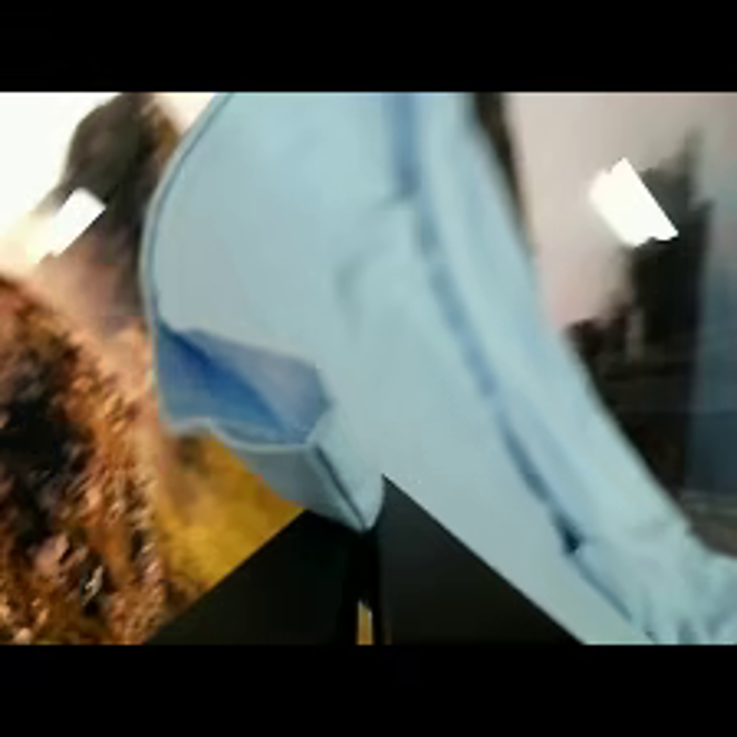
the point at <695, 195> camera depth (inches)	28.5
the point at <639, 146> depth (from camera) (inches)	26.4
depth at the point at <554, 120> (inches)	23.7
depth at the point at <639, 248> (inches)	26.2
